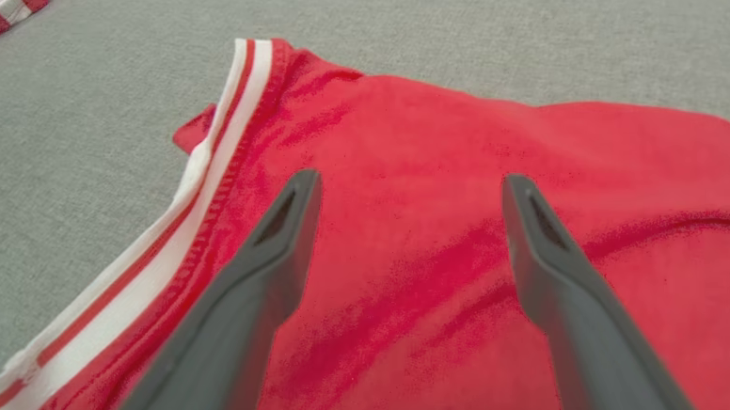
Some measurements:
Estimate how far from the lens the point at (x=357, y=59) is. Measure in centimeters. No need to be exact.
25 centimeters
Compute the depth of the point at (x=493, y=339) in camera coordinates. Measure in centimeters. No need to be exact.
13 centimeters
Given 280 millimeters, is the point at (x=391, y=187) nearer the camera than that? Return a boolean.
true
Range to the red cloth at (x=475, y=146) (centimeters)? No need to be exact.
16 centimeters
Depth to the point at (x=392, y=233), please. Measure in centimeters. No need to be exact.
15 centimeters
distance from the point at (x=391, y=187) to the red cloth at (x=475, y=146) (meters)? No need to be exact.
0.03 meters
